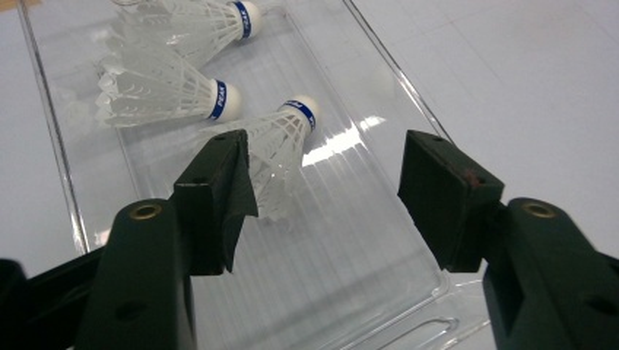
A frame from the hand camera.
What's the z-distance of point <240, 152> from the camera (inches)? 4.1 in.
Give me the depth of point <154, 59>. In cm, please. 15.6 cm.
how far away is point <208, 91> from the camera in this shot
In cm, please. 19.0 cm.
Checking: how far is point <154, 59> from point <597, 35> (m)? 0.353 m.
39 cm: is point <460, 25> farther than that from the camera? No.
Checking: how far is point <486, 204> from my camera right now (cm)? 7.8 cm.
